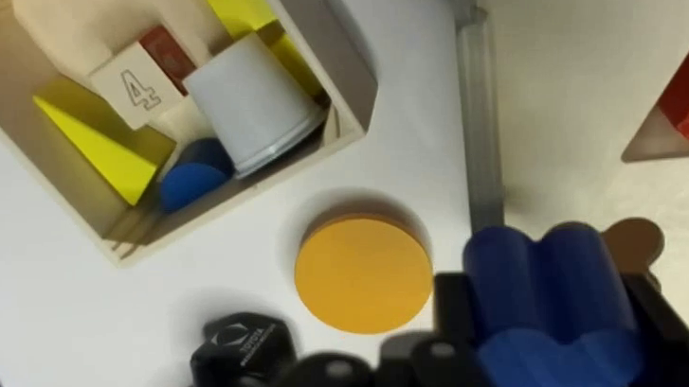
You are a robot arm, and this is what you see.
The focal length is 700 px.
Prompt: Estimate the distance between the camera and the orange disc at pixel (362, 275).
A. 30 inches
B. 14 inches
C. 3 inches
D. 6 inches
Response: B

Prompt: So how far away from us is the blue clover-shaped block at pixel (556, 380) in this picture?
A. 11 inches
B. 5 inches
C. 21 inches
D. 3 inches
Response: B

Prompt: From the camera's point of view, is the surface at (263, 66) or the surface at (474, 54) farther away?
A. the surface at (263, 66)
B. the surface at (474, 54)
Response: A

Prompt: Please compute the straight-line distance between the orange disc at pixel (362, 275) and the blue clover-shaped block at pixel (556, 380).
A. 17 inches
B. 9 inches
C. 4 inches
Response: B

